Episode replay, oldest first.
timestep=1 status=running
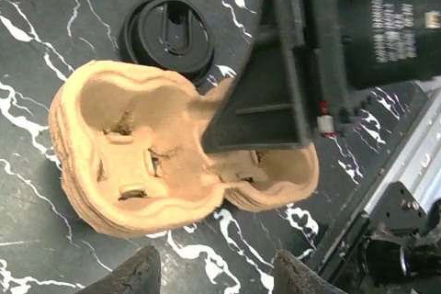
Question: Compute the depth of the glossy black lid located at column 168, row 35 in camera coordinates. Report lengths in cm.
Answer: Approx. 35.2 cm

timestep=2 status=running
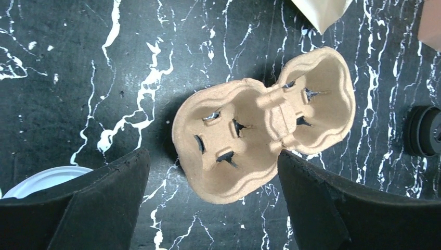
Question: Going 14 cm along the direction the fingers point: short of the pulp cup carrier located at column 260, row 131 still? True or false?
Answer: False

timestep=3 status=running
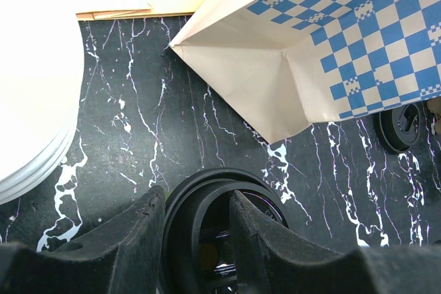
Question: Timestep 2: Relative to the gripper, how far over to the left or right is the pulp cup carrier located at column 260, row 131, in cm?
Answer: 4.7 cm right

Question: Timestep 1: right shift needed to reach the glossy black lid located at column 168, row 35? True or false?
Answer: False

